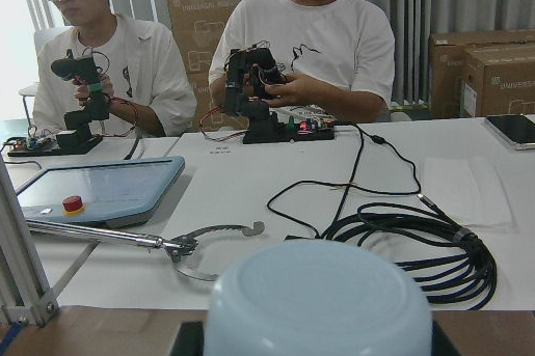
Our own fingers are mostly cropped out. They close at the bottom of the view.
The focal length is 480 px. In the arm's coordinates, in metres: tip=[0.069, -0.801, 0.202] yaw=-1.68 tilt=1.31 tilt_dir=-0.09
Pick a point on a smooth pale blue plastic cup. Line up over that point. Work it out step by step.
Smooth pale blue plastic cup: pixel (318, 328)
Going straight down, the gripper lands at: (306, 344)
Error right in the image ≈ 0.003 m
Error up in the image ≈ -0.040 m (as if seen from straight overhead; perspective puts the point's pixel above the landing spot)
Image right, in the arm's axes = (cos(yaw), sin(yaw)) = (cos(-1.68), sin(-1.68)) = (-0.109, -0.994)
Image up, in the arm's axes = (-sin(yaw), cos(yaw)) = (0.994, -0.109)
Move = error right · image right + error up · image up = 0.003 · (-0.109, -0.994) + (-0.040) · (0.994, -0.109) = (-0.040, 0.001) m
Goal = tip + move = (0.069, -0.801) + (-0.040, 0.001) = (0.029, -0.800) m
Length of the move = √((-0.040)² + 0.001²) = 0.040 m
Lined up to begin with (within 0.02 m)? 0.040 ≥ 0.02, so no
